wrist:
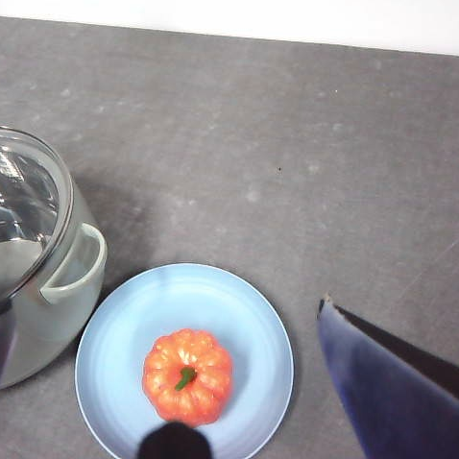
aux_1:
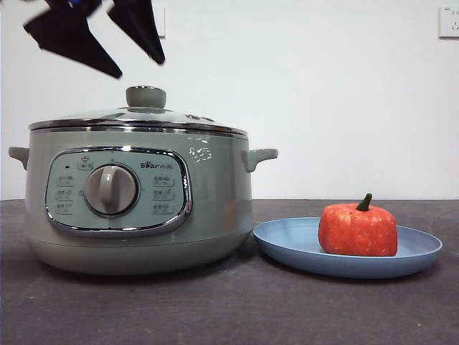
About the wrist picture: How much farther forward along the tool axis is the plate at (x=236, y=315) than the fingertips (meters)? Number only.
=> 0.26
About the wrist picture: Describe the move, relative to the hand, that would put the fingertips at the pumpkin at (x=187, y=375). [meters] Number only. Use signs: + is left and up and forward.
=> -0.02, -0.17, 0.17
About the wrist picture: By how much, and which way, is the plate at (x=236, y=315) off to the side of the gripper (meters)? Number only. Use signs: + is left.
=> -0.07
